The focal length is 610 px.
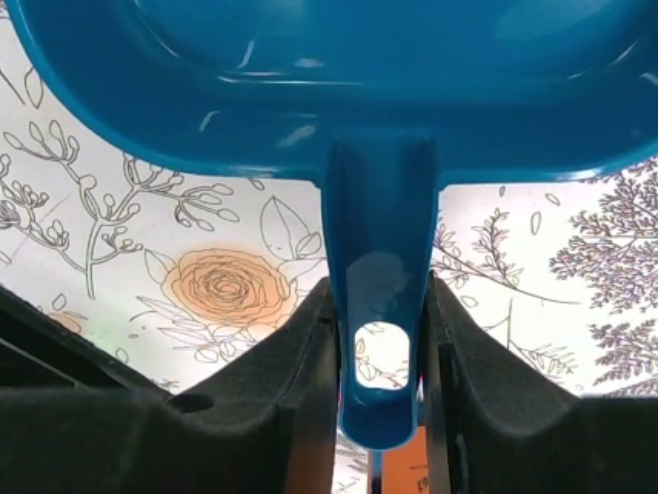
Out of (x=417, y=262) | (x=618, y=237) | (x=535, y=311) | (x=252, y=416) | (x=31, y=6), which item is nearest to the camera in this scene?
(x=252, y=416)

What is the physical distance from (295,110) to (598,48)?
0.060 metres

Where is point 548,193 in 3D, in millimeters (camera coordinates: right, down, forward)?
(59, -14, 156)

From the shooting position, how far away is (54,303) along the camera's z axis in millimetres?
211

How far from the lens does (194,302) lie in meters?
0.204

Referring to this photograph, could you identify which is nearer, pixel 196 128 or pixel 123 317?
pixel 196 128

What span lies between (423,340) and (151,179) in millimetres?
84

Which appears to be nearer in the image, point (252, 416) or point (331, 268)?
point (252, 416)

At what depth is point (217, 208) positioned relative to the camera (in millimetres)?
171

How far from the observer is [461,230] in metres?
0.169

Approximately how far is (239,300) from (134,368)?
6.3cm

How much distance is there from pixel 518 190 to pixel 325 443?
85mm

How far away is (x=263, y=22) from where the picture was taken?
4.55 inches

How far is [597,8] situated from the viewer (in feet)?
0.350

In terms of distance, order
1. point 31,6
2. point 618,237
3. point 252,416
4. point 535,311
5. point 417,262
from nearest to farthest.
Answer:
point 252,416
point 31,6
point 417,262
point 618,237
point 535,311

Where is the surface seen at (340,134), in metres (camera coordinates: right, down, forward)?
(0.002, -0.020, 0.109)

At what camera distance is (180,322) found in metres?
0.213

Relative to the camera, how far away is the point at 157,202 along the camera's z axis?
0.560 ft

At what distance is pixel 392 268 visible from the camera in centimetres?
12.0

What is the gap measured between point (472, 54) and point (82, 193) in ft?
0.369

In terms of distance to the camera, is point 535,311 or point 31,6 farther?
point 535,311

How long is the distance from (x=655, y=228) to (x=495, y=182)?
8.7 centimetres

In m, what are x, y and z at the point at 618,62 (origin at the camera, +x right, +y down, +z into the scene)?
(0.056, -0.036, 0.111)
